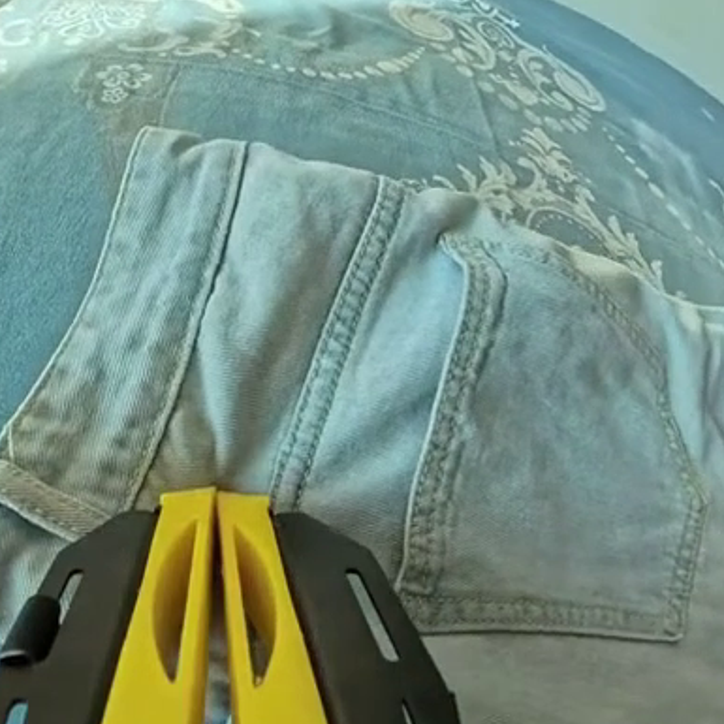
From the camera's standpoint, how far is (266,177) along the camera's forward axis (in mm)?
289

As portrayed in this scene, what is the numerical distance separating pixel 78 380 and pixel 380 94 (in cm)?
38.7

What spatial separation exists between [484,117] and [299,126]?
19.4cm

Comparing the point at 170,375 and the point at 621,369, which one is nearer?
the point at 170,375

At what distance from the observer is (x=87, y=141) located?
0.35 metres

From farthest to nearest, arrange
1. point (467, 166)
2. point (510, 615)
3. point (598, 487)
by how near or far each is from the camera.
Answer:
point (467, 166) > point (598, 487) > point (510, 615)

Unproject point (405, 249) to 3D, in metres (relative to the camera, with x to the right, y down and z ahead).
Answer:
(0.024, -0.061, 0.292)

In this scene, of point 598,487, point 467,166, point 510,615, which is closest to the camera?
point 510,615

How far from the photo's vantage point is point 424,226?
0.30m

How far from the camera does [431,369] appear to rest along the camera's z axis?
10.34 inches

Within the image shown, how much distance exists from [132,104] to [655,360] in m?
0.42

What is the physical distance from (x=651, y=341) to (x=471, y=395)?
0.16m

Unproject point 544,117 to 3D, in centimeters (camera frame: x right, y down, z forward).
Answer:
(20.1, -26.6, 55.2)

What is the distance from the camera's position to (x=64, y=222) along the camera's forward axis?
0.999ft

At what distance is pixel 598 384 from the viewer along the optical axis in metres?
0.30

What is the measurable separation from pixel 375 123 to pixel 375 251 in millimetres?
215

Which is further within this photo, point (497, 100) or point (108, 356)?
point (497, 100)

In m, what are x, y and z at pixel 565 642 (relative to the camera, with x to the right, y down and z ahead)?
(0.101, 0.119, 0.218)

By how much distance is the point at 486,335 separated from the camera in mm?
282

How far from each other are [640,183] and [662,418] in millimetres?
346

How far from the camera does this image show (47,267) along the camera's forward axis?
0.927ft

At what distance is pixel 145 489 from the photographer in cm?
20.3

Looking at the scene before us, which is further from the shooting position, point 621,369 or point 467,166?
point 467,166
